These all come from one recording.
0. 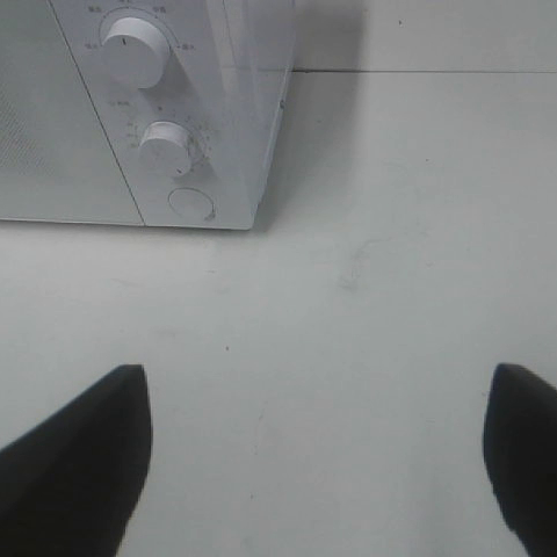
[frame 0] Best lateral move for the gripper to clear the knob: right.
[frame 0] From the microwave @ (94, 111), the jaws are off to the right as seen in the photo.
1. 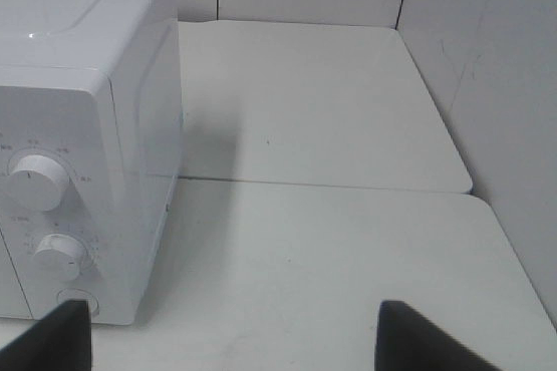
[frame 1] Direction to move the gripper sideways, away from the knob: right.
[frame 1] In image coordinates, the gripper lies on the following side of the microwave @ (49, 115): right.
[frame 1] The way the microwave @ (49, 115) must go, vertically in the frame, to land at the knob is down.
